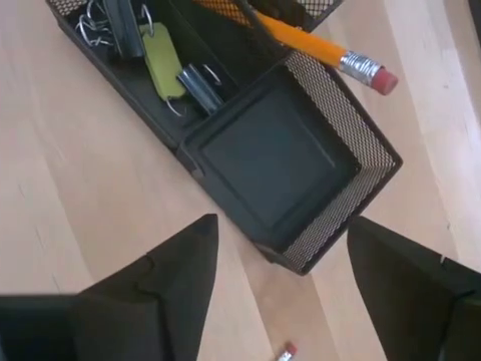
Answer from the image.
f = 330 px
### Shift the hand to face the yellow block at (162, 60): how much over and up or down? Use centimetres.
Lining up the fingers on the yellow block at (162, 60) means moving them 7.0 cm to the left and 5.3 cm up.

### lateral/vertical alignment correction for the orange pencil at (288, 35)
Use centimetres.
To aim the arm at the orange pencil at (288, 35), jog it 0.3 cm to the right and 6.4 cm up.

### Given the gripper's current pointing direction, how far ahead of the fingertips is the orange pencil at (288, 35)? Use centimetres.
The orange pencil at (288, 35) lies ahead of the gripper tips, along the gripper axis, by 5.8 cm.

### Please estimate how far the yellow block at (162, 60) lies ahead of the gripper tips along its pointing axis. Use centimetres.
The forward distance from the fingertips along the approach axis to the yellow block at (162, 60) is 12.4 cm.

